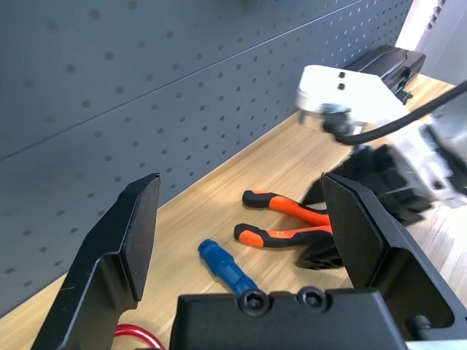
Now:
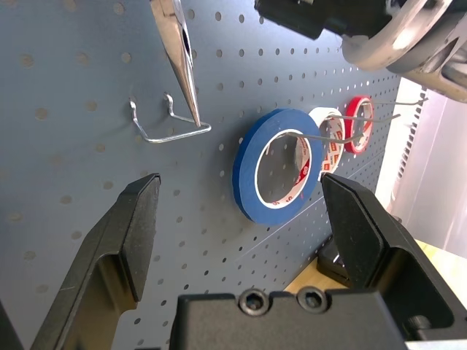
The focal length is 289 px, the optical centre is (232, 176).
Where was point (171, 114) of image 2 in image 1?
out of view
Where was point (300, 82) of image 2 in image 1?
out of view
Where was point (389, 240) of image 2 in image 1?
on the gripper
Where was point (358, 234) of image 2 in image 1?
on the gripper
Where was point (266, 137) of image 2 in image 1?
out of view
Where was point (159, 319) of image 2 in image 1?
[146, 102]
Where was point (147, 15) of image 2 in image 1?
out of view
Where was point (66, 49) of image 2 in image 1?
out of view
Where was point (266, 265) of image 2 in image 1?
[270, 77]
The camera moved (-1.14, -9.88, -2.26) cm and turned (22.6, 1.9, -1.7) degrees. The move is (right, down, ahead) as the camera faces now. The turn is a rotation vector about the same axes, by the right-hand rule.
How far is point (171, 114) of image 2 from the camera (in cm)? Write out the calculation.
Match in image 1: out of view, so can't triangulate
Depth by eye ≈ 21.0 cm
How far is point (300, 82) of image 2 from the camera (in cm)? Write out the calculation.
Match in image 1: out of view, so can't triangulate
Depth by eye ≈ 32.9 cm
